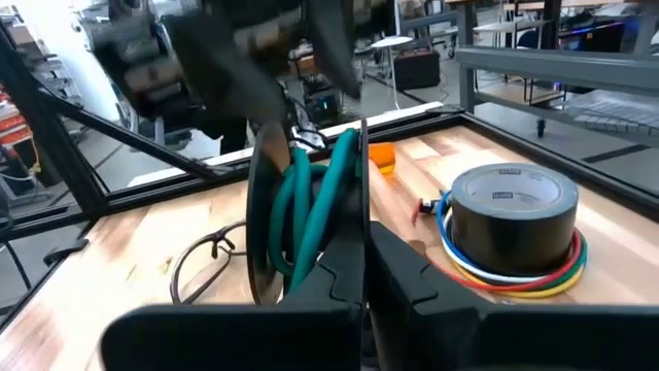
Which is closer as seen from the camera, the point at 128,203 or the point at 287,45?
the point at 287,45

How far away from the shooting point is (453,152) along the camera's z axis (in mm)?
574

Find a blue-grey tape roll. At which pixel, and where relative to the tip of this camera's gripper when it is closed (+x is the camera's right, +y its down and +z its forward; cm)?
(512, 218), offset (14.3, 1.2, 16.6)

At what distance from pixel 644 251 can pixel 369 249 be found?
362 millimetres

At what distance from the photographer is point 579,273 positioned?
0.956 ft

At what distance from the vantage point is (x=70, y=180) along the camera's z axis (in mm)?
589

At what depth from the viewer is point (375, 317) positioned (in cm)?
8.6

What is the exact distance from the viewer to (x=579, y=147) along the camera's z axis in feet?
6.805

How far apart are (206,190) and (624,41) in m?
3.528

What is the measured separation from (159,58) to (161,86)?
0.017 metres

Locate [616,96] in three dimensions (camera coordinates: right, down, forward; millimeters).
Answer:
(1253, -374, 1432)

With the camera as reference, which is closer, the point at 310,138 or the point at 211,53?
the point at 211,53

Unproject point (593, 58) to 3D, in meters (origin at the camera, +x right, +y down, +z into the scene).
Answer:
(0.989, -0.463, 1.226)

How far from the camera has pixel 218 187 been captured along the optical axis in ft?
2.118

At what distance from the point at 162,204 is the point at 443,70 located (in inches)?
151.27

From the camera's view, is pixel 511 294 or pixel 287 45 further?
pixel 511 294

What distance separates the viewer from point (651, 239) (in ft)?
1.041

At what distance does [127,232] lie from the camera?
1.815 ft

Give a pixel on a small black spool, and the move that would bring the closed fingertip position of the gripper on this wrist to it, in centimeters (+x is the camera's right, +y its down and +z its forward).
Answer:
(310,221), offset (-1.6, -0.7, -0.5)
